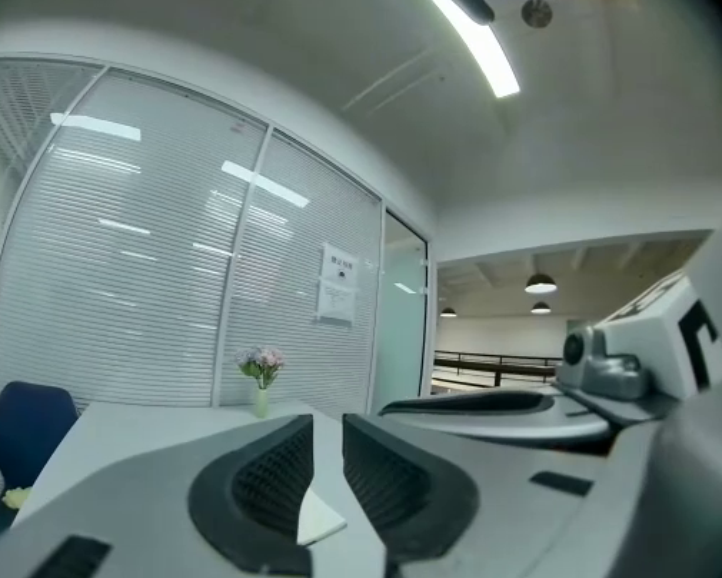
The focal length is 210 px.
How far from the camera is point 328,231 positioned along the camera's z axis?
4.597 ft

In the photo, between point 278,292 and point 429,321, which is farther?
point 429,321

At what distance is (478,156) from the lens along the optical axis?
2.546 meters

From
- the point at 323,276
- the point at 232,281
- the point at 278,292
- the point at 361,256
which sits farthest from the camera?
the point at 361,256

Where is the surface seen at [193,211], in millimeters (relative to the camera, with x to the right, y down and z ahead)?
(-757, -383, 791)

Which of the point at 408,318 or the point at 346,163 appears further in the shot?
the point at 408,318

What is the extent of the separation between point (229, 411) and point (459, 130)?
11.015ft

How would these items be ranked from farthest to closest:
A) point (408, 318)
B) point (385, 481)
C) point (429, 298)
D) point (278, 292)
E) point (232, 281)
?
point (429, 298) > point (408, 318) > point (278, 292) > point (232, 281) > point (385, 481)

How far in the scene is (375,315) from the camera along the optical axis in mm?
1646

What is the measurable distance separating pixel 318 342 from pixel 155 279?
912 mm

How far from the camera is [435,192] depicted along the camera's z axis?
2.887 metres

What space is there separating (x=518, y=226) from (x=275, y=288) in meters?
2.424

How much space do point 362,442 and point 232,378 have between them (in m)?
1.028

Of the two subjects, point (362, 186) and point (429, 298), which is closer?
point (362, 186)

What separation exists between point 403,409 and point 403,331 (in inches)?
79.32

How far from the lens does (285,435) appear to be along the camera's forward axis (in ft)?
0.248

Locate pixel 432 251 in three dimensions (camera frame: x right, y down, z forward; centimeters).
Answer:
(86.4, -45.9, 258.5)

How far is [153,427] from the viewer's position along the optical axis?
0.422 m

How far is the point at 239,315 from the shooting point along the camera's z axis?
2.999 ft

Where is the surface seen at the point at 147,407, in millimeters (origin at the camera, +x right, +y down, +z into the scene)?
(-838, 468, 527)

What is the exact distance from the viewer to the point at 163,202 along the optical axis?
0.687 m

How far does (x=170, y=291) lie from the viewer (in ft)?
2.274

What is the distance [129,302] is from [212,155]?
835mm
